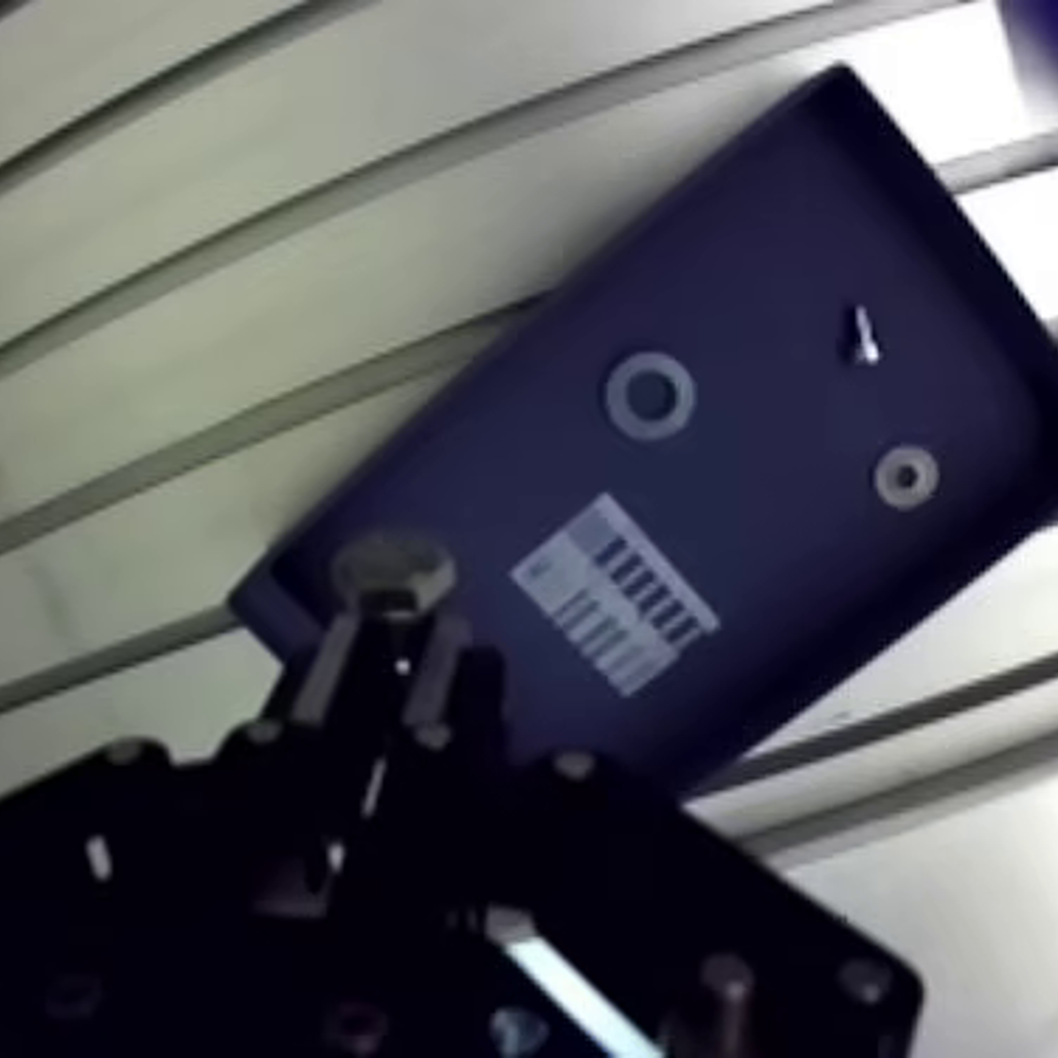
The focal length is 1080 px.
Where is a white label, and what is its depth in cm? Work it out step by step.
Position in the image: (597, 575)
Edge pixels: (558, 532), (671, 662)
Apparent span = √((671 − 558)² + (662 − 532)²) = 172 px
True span ≈ 4.9 cm
Depth = focal length × true span ÷ apparent span = 1080 × 4.9 ÷ 172 = 30.8 cm
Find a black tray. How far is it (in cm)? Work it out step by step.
Position in the image: (775, 578)
Edge pixels: (529, 323), (826, 687)
Apparent span = √((826 − 529)² + (687 − 323)²) = 470 px
True span ≈ 12.6 cm
Depth = focal length × true span ÷ apparent span = 1080 × 12.6 ÷ 470 = 29.0 cm
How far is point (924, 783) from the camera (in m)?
0.328
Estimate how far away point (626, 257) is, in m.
0.270
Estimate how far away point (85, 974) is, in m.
0.081
